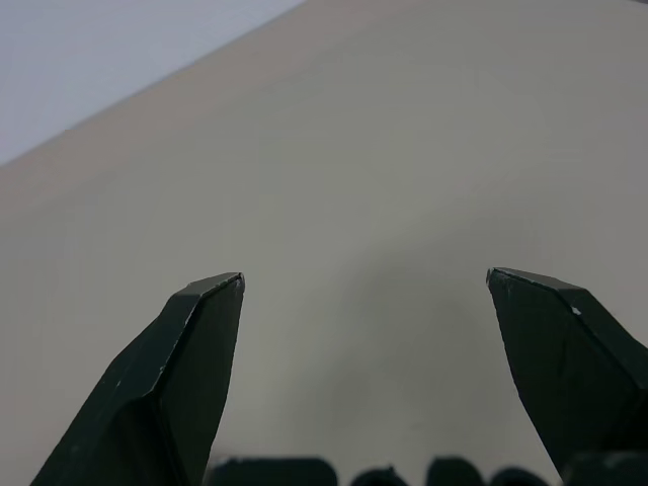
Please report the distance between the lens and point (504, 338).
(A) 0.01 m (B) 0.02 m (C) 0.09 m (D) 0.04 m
(C)

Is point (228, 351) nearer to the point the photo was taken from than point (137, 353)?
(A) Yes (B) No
(B)

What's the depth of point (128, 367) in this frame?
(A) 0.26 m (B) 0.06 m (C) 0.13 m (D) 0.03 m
(B)

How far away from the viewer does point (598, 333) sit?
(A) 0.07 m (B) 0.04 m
(A)

